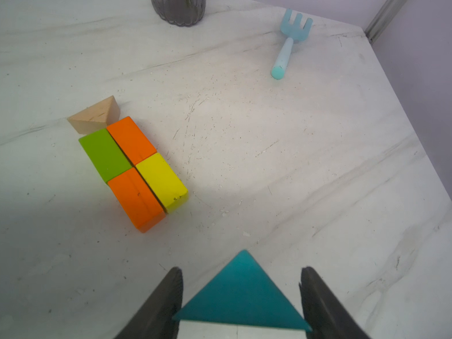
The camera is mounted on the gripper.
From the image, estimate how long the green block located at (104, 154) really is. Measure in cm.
roughly 5.9 cm
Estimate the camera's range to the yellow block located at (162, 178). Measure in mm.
roughly 221 mm
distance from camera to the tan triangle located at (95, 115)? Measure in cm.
roughly 23.4 cm
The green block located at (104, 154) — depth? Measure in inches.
roughly 8.6 in
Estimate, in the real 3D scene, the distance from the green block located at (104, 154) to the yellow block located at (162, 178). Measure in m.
roughly 0.069 m
